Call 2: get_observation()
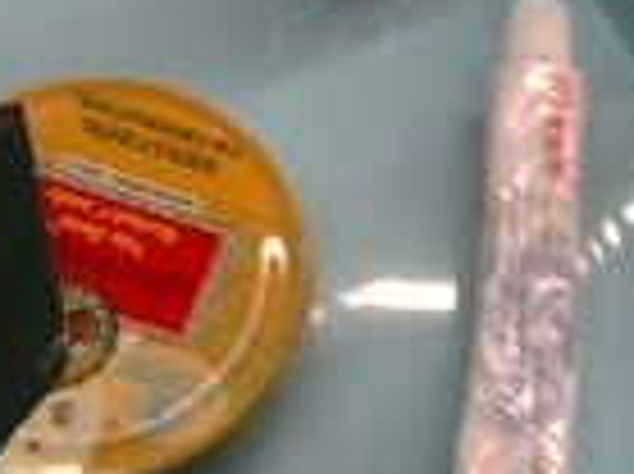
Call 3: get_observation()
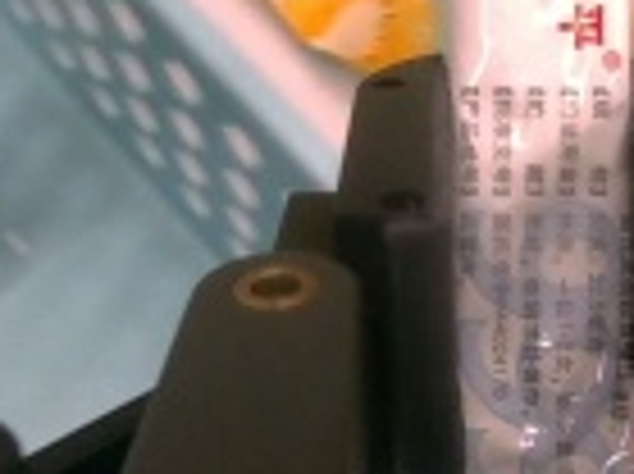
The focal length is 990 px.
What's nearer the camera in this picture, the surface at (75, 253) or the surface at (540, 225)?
the surface at (540, 225)
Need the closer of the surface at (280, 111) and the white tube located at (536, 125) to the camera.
the white tube located at (536, 125)
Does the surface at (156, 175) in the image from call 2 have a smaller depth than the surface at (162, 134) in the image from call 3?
yes
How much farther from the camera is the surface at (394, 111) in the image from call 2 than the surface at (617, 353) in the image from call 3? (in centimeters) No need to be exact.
12 centimetres
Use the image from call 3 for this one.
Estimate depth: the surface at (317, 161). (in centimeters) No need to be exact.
15 centimetres
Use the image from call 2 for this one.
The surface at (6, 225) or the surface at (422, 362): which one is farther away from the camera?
the surface at (422, 362)
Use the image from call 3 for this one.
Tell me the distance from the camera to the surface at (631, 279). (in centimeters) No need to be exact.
9 centimetres
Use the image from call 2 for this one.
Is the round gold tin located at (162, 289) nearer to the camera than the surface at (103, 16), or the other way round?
the round gold tin located at (162, 289)
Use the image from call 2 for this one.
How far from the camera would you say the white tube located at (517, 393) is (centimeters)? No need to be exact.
16 centimetres
